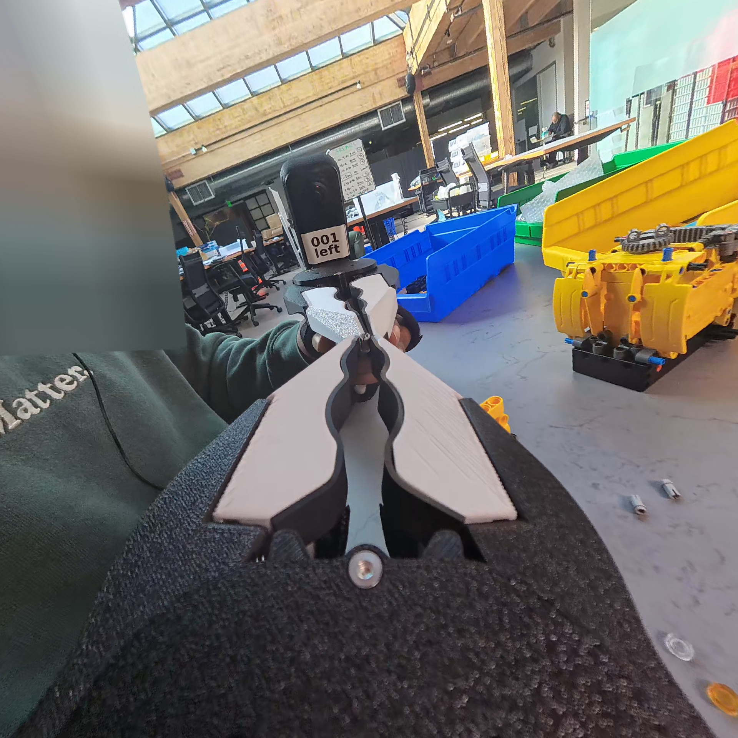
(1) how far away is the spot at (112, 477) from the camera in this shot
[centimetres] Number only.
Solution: 18.4
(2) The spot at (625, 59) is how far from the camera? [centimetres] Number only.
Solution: 402.3
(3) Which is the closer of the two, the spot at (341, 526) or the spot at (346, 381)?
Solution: spot at (346, 381)
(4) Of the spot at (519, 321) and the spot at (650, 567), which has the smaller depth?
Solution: spot at (650, 567)
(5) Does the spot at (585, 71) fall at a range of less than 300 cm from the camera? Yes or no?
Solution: no
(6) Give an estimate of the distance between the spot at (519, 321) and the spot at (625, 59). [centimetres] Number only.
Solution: 621.8
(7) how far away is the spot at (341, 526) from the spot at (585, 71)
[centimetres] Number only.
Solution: 708.4
